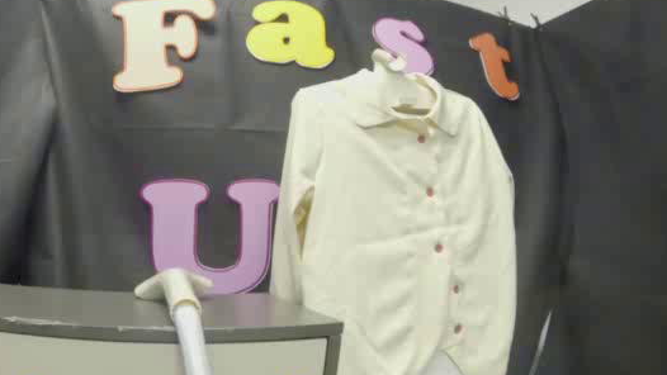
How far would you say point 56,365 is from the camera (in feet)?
1.007

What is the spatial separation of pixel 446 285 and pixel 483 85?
907mm

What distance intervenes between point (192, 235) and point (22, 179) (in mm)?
401

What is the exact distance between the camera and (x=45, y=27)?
800mm

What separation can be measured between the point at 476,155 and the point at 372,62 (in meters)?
0.519

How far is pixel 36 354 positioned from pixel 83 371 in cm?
5.4

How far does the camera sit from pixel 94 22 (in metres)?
0.863

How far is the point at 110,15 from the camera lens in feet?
2.899

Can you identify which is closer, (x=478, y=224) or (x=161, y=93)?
(x=478, y=224)

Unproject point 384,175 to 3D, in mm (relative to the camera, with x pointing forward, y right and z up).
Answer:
(672, 85, 22)

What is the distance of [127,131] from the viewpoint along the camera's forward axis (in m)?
0.852

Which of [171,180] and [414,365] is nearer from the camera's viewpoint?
[414,365]

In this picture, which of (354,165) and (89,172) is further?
(89,172)

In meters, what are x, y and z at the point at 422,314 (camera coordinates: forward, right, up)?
(0.622, 0.155, -0.218)

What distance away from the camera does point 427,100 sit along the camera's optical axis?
76.4 centimetres

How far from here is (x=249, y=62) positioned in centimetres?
99.5

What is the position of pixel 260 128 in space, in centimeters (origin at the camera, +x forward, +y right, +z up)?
(96.4, -16.6, 15.9)

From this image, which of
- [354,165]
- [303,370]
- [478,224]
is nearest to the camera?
[303,370]

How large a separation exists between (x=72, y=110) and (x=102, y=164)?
165 millimetres

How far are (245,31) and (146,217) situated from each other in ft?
2.018

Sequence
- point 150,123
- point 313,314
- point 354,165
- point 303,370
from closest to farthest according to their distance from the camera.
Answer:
point 303,370, point 313,314, point 354,165, point 150,123

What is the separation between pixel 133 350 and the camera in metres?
0.342

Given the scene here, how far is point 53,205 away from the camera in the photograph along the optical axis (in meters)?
0.710
